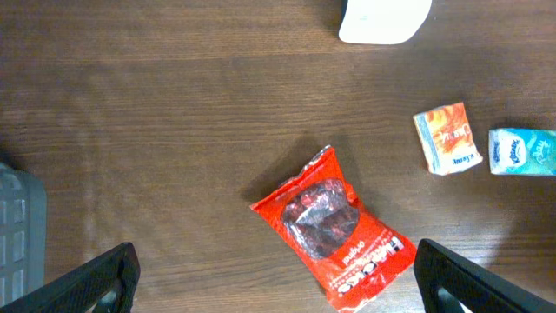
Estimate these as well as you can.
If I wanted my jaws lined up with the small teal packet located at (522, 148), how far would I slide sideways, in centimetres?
For the small teal packet located at (522, 148): 28.6cm to the right.

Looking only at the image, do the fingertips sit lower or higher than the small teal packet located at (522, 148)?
In the image, the fingertips appear lower than the small teal packet located at (522, 148).

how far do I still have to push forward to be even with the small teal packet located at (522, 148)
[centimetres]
It's 22.9cm.

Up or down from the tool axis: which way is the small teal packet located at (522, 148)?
For pointing at the small teal packet located at (522, 148), the required vertical shift in the tool frame is down.

